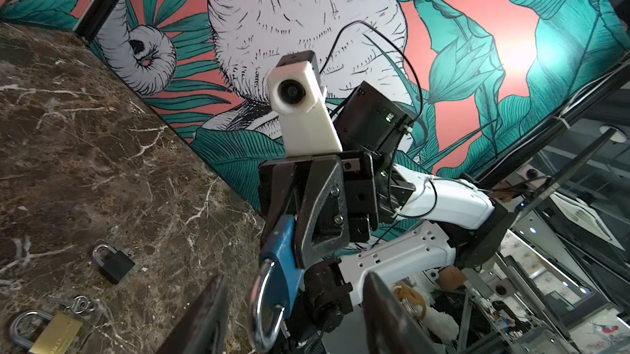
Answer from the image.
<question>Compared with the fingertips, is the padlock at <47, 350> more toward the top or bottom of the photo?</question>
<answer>bottom</answer>
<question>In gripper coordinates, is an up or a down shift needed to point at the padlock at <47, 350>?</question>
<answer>down</answer>
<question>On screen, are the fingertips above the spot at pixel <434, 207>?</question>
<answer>no</answer>
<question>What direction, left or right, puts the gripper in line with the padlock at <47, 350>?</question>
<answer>left</answer>
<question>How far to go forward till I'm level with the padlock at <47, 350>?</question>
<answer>0.072 m</answer>
